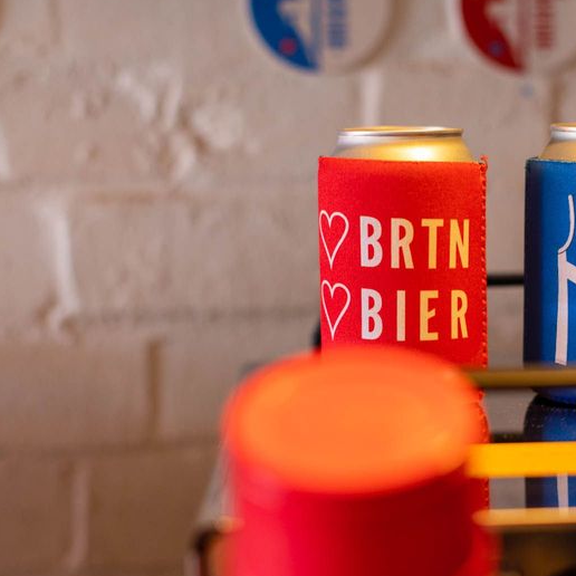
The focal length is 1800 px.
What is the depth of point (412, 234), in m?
0.75
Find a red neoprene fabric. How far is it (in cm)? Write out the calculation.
Position in the image: (404, 256)
Opposite edges: (375, 160), (437, 354)
Span in the image = √((437 − 375)² + (354 − 160)²) = 204 px
Real span ≈ 8.6 cm
Distance from the camera = focal length × real span / span in the image = 1800 × 8.6 / 204 = 75.9 cm
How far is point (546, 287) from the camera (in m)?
0.81
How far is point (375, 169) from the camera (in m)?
0.75
